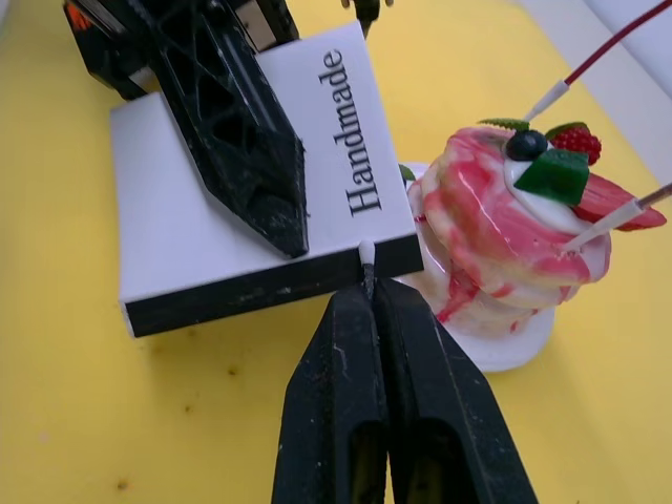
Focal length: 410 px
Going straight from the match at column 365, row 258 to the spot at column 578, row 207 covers 9.5 cm.
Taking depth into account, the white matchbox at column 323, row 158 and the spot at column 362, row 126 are 1.5 cm apart.
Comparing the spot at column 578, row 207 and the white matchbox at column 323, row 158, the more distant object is the spot at column 578, row 207.
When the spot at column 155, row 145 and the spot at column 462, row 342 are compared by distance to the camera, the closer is the spot at column 155, row 145.
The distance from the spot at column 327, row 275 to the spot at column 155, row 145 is 6.4 cm.
